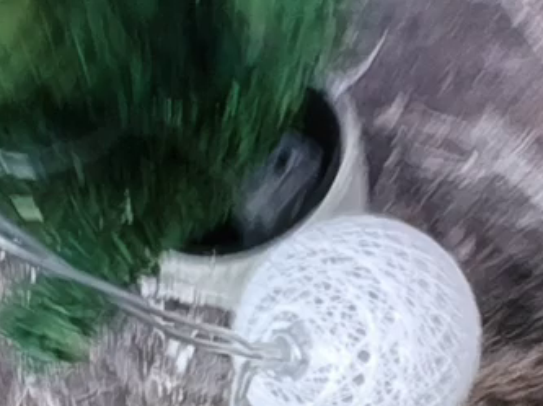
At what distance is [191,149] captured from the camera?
145 mm

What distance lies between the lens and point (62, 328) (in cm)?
11.2

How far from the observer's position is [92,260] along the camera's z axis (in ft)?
0.41

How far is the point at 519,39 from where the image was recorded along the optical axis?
0.946 feet

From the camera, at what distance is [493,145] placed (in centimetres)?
26.2

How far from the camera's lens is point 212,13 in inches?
4.54

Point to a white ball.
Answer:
(366, 336)

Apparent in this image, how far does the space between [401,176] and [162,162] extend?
0.16m

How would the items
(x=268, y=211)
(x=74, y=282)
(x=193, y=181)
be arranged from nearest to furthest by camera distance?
(x=74, y=282) → (x=193, y=181) → (x=268, y=211)

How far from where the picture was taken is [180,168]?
0.15 metres

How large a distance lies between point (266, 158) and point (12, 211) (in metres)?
0.09

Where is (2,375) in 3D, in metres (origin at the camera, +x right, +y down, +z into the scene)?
(-0.164, 0.106, 0.303)

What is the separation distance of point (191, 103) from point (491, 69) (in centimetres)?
21.3

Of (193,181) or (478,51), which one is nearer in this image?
(193,181)

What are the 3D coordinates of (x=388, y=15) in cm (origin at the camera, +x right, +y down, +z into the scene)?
(7.5, -11.8, 33.5)

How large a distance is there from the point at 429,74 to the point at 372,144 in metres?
0.06

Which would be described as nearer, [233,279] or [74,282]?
[74,282]

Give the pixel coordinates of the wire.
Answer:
[52, 264]

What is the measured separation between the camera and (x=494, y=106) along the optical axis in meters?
0.27
